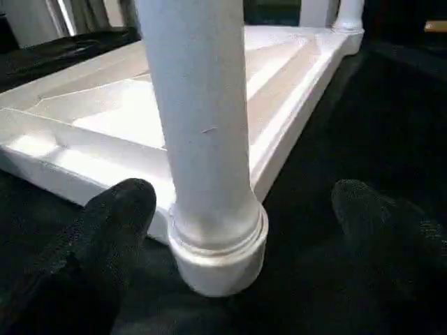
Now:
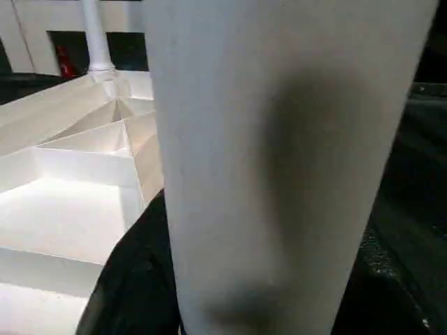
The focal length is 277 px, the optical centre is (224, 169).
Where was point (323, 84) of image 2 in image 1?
out of view
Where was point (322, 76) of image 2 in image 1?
out of view
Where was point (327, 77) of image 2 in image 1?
out of view
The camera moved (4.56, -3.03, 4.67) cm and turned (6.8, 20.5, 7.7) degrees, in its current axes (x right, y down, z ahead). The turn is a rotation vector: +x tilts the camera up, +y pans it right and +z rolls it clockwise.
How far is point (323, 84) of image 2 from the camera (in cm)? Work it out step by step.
Same point in image 1: out of view, so can't triangulate
Depth ≈ 4.4 cm
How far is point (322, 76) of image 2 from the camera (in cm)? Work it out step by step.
Same point in image 1: out of view, so can't triangulate
Depth ≈ 4.3 cm
